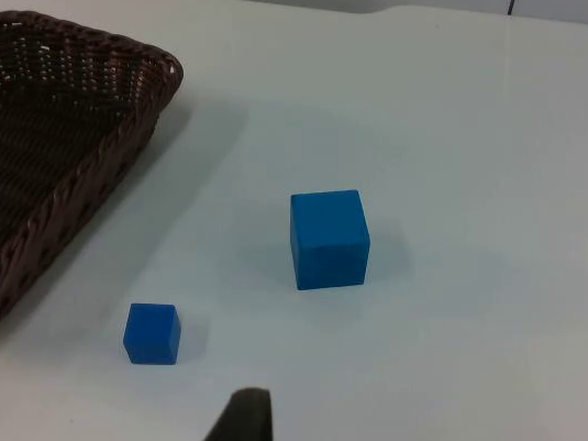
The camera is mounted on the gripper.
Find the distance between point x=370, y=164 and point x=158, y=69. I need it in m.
0.192 m
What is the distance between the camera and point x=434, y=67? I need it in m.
0.671 m
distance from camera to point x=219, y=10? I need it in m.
0.745 m
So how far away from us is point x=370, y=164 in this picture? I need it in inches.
22.7 in
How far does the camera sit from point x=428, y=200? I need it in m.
0.544 m
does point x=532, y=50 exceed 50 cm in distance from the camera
yes
